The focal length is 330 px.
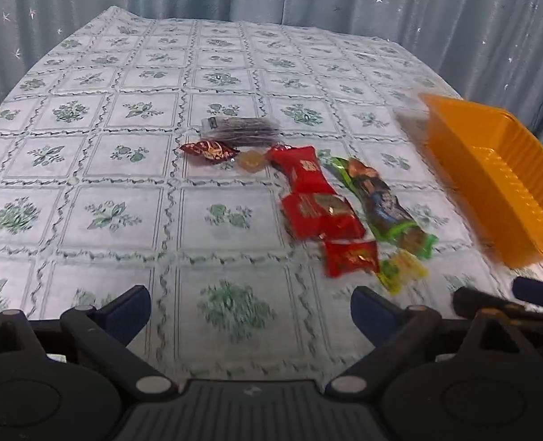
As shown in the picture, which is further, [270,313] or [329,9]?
[329,9]

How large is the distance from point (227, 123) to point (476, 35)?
37.04 inches

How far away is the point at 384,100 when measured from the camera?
485 mm

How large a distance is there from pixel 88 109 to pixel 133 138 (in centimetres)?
9.9

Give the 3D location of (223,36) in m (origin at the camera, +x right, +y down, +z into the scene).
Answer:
(-0.092, -0.368, 0.593)

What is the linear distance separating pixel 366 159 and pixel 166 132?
230mm

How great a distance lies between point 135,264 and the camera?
23.7 cm

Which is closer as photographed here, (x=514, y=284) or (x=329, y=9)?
(x=514, y=284)

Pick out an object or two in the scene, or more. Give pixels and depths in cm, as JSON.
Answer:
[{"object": "long green bar", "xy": [383, 205], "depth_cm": 30.3}, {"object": "dark packet", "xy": [242, 128], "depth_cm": 33.9}, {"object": "orange tray", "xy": [528, 212], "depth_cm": 36.3}, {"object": "small yellow-green candy", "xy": [400, 270], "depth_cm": 26.5}, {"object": "floral tablecloth", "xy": [81, 212], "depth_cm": 25.9}, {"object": "dark red sweet", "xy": [209, 149], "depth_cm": 31.6}]

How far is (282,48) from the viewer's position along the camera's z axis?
57.7 cm

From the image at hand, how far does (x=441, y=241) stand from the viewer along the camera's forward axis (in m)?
0.30

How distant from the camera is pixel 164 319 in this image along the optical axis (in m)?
0.21

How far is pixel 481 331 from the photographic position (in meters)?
0.08

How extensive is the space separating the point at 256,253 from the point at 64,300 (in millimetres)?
153

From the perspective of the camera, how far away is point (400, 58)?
0.66 metres

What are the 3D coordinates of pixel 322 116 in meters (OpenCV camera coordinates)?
(0.067, -0.136, 0.421)

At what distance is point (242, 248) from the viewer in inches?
10.44
